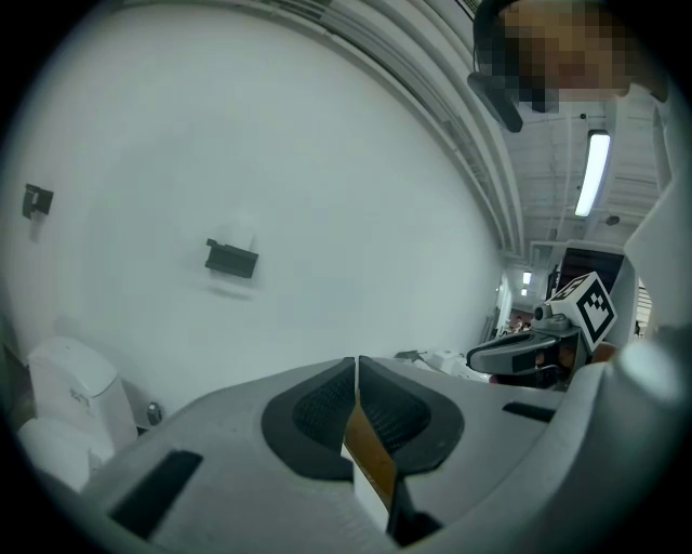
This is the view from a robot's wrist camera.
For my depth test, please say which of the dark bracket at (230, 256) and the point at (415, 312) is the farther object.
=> the point at (415, 312)
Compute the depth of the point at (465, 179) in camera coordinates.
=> 1408 mm
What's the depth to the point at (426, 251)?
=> 1137 mm
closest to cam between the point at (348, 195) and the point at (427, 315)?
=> the point at (348, 195)
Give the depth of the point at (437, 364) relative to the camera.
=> 1190 mm
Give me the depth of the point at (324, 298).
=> 749 mm
